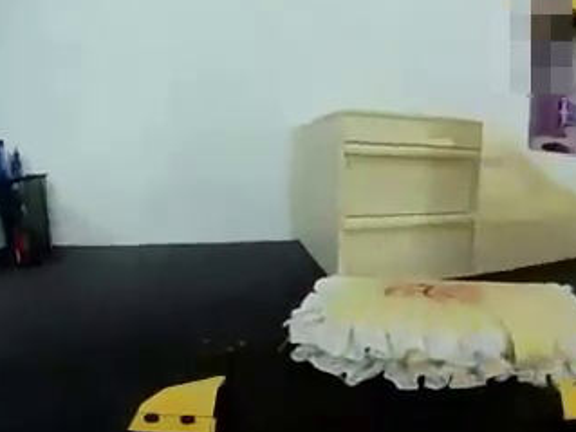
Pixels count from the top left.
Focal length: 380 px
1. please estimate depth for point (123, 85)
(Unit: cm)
~45.2 centimetres
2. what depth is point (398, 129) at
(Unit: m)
~0.296 metres
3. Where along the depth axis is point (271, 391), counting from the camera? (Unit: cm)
~17.1 centimetres
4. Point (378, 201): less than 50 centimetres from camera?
yes
